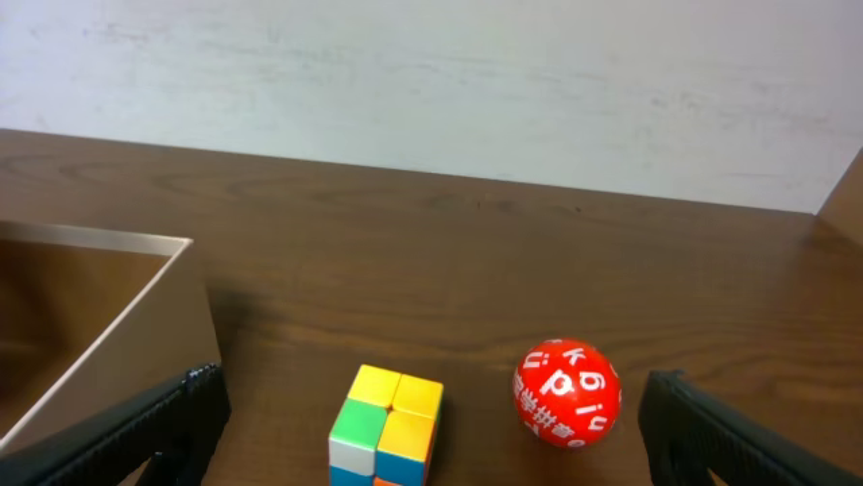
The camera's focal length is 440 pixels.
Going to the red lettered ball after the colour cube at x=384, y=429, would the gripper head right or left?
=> Right
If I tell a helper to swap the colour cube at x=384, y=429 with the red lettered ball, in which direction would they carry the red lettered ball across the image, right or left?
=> Left
